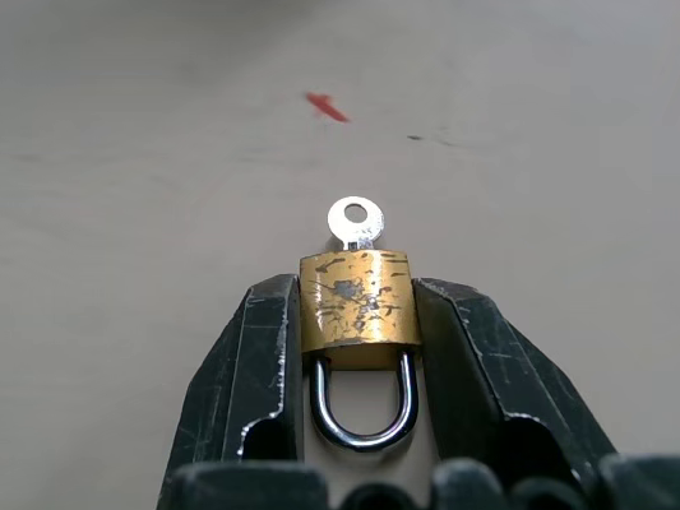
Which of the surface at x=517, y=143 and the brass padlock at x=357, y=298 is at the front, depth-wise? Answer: The brass padlock at x=357, y=298
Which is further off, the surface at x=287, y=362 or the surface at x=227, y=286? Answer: The surface at x=227, y=286
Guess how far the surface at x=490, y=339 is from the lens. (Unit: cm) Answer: 7.3cm
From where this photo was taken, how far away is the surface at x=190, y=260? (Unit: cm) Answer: 11.1cm
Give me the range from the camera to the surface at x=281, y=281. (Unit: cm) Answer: 9.4cm
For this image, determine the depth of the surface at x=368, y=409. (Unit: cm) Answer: 9.9cm
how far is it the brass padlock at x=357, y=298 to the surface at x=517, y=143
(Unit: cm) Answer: 8.6cm
